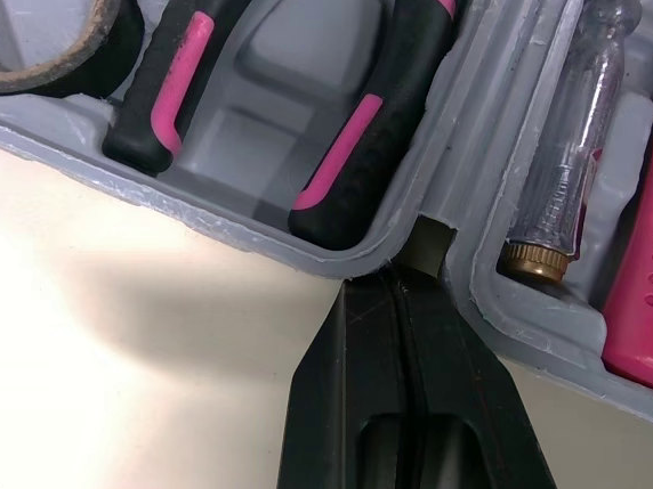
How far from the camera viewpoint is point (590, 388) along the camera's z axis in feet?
0.253

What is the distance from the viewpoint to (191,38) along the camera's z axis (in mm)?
90

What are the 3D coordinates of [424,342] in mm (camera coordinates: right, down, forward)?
(15, 15, 67)

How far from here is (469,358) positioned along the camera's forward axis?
0.065 metres

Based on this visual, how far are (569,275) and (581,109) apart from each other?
0.036 meters

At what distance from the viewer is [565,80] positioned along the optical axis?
98mm

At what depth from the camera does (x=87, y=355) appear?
9.5 centimetres

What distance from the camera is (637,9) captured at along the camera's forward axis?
97 mm

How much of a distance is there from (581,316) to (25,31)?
0.123 meters

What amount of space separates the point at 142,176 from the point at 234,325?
1.42 inches

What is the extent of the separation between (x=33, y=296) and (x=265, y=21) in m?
0.077

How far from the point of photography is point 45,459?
0.093m

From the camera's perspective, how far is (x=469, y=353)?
2.60 inches

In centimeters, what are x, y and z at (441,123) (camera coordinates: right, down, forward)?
(2.2, -2.3, 8.3)

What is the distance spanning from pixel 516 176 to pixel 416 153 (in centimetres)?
1.9

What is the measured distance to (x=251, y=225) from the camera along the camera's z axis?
8.1 centimetres

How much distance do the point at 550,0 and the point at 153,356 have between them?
0.111m

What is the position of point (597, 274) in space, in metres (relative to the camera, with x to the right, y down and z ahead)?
(0.057, 0.006, 0.092)
